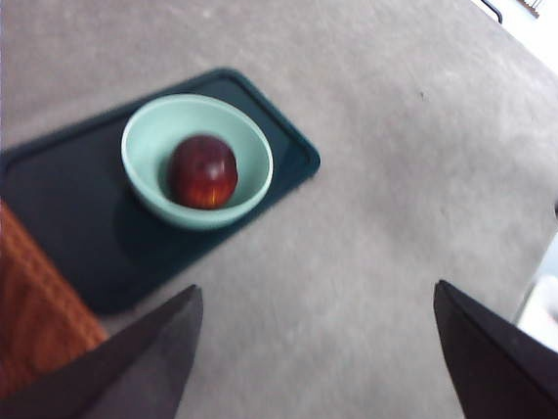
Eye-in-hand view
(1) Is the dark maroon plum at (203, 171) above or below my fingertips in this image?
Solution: above
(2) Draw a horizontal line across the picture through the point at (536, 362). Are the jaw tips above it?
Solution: yes
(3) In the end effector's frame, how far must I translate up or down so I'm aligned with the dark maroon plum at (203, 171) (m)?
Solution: 0.04 meters down
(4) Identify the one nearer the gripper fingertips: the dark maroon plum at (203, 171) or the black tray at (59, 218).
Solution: the dark maroon plum
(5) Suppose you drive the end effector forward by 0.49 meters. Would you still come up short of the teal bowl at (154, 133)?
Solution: no
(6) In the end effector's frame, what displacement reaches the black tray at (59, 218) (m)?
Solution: 0.20 meters left, 0.07 meters down, 0.21 meters forward
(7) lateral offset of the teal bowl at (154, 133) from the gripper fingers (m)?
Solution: 0.15 meters left
